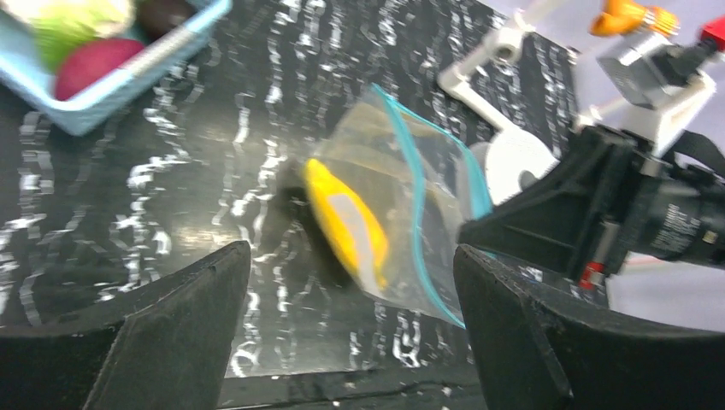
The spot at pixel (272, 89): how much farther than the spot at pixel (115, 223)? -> 120 mm
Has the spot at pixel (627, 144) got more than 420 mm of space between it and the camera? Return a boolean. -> False
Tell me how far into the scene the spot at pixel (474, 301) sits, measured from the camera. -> 127 mm
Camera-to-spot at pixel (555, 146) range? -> 779 mm
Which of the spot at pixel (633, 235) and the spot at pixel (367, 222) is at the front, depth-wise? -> The spot at pixel (633, 235)
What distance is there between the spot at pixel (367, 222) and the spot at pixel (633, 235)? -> 205 mm
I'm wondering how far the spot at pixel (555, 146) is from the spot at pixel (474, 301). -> 774 mm
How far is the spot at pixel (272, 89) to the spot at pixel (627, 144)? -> 402 mm
